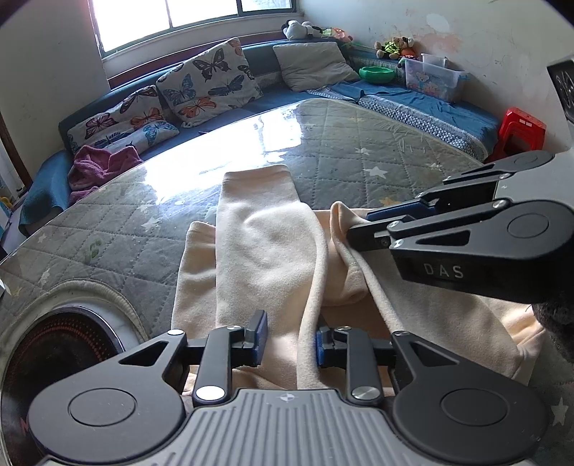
Range to the quilted table cover near (359,169)?

30.5 centimeters

I need the actual distance from the quilted table cover near (359,169) to the cream garment near (266,247), not the on-screen one.

17.2 centimeters

Work out how far the cream garment near (266,247) is from the camera's viewpoint.

20.8 centimeters

